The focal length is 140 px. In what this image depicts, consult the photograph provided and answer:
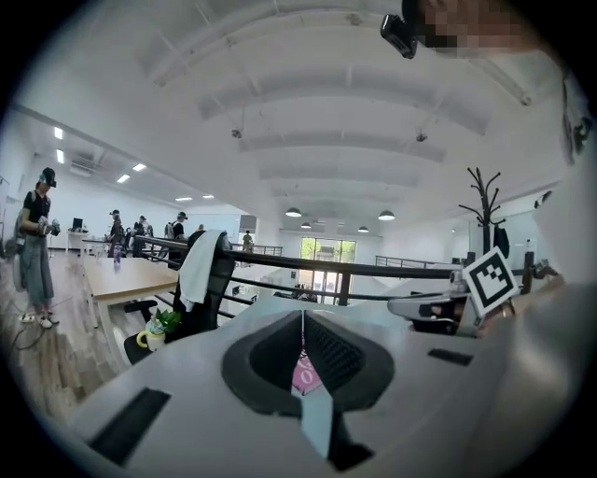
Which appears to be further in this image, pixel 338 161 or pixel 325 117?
pixel 338 161

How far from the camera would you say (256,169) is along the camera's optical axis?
443.4 cm

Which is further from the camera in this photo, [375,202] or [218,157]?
[375,202]

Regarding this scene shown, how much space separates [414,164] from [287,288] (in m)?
4.429

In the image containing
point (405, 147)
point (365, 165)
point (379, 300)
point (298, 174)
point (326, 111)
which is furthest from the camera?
point (298, 174)

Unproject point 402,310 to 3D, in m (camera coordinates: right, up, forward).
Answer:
(0.154, -0.108, 0.169)

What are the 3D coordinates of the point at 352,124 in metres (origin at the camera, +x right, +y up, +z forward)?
(1.103, 2.410, 2.376)

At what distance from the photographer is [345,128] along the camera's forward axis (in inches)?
99.15

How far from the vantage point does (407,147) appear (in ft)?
8.330

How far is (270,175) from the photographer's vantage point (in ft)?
15.173

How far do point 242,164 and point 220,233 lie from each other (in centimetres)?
384.5

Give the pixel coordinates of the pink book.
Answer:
[305,374]

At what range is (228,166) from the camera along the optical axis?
10.671 ft

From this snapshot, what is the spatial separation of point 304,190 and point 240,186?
2.492m

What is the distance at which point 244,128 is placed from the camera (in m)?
2.662

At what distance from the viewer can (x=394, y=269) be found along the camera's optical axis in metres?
0.875

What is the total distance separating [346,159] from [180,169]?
3958mm

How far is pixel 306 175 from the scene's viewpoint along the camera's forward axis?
441.2 centimetres
